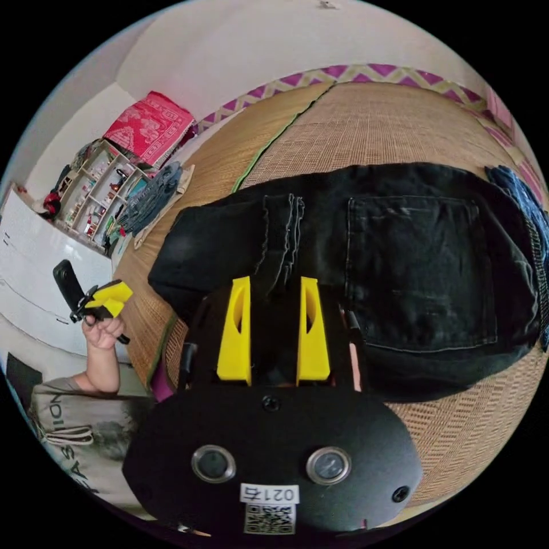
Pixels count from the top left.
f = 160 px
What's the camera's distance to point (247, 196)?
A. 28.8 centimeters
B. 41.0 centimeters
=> A.
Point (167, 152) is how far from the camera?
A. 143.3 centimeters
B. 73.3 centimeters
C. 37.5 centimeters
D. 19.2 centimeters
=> A.
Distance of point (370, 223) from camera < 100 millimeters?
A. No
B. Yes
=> A.
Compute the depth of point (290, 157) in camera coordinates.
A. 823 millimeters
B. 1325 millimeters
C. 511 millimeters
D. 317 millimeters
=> D.
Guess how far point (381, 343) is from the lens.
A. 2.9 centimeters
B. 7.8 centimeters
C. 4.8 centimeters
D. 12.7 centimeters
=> D.
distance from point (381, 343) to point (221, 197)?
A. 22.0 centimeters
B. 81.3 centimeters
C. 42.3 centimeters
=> C.
